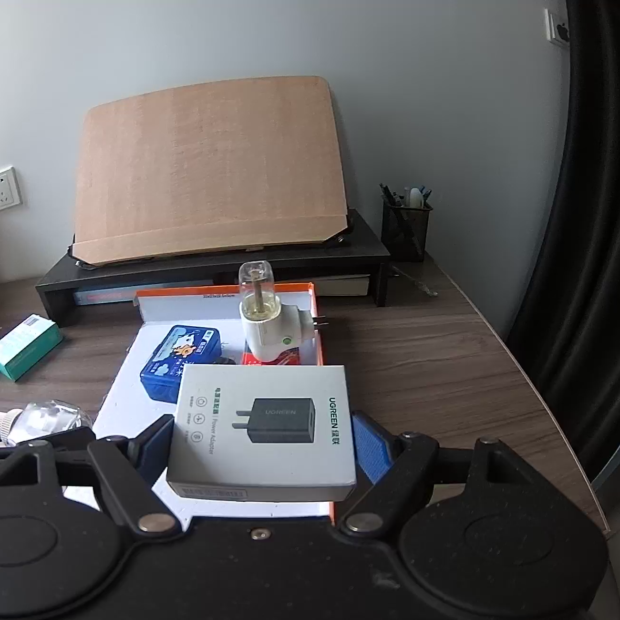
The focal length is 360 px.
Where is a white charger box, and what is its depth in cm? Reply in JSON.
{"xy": [257, 433], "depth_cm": 12.7}
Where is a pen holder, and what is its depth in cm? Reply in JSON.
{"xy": [405, 224], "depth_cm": 53.4}
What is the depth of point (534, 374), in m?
0.643
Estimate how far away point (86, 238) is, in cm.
46.6
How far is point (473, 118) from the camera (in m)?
0.478
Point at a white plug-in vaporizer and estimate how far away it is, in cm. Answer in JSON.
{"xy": [275, 328], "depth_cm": 32.6}
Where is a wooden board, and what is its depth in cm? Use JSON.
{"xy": [233, 162], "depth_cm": 45.1}
